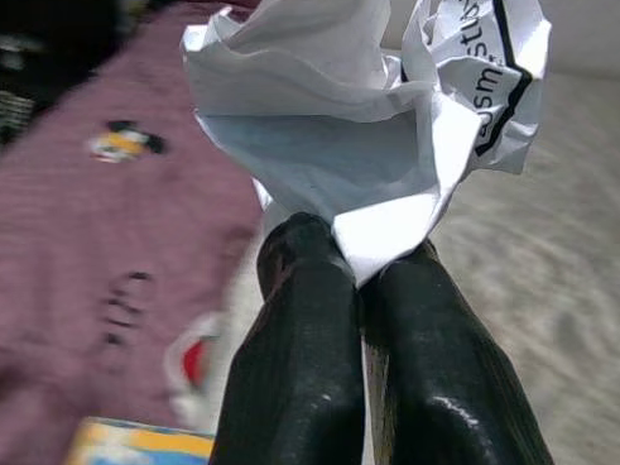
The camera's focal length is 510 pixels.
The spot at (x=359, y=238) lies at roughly 8 cm from the camera.
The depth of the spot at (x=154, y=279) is 56 cm.
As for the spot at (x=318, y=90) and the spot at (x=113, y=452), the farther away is the spot at (x=113, y=452).
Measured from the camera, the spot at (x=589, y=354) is 59 cm away.
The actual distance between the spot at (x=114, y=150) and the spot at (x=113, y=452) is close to 50 cm.
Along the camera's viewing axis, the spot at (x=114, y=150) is 79 cm out.
